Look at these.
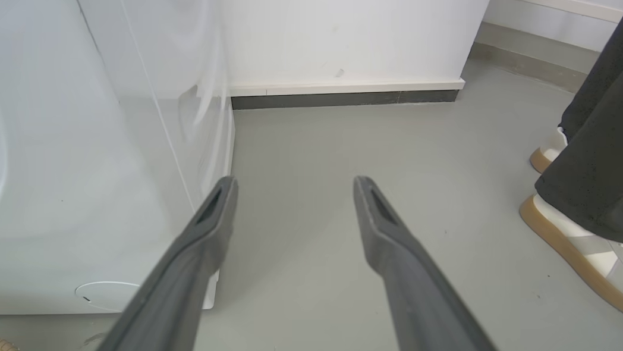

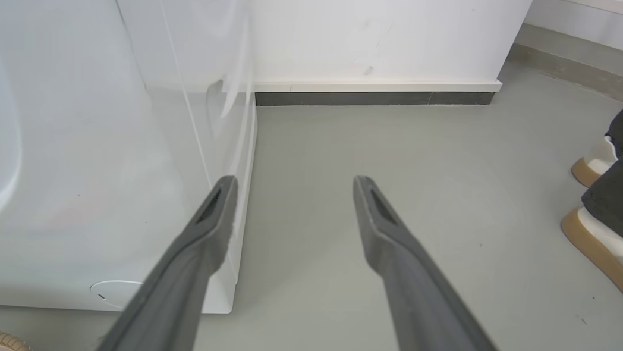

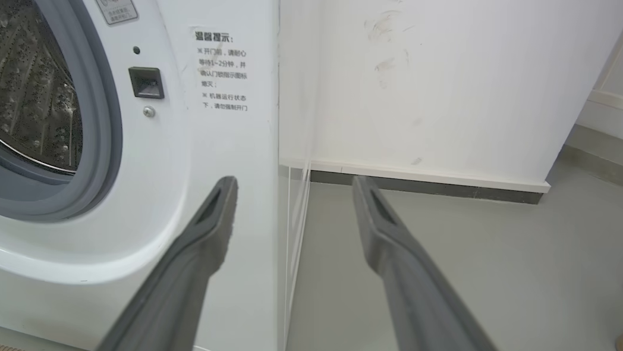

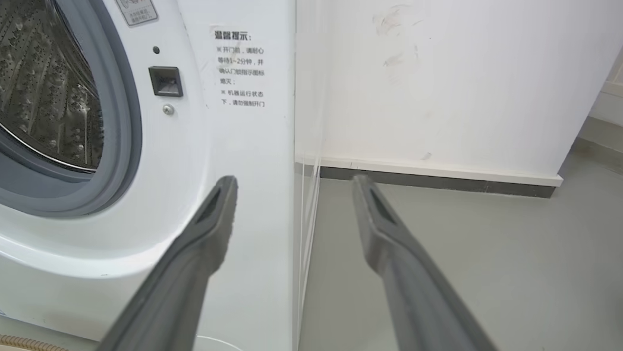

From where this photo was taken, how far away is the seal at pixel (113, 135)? 24.0 cm
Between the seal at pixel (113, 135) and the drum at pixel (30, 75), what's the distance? 47.6 cm
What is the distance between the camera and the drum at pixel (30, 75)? 50.1 cm
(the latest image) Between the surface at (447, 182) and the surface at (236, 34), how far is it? 86.4 cm
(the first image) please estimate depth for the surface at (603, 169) 50.0 cm
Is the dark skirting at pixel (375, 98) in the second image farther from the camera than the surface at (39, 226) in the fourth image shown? yes
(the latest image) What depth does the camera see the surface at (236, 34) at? 17.0 cm
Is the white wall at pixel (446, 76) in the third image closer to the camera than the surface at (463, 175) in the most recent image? yes
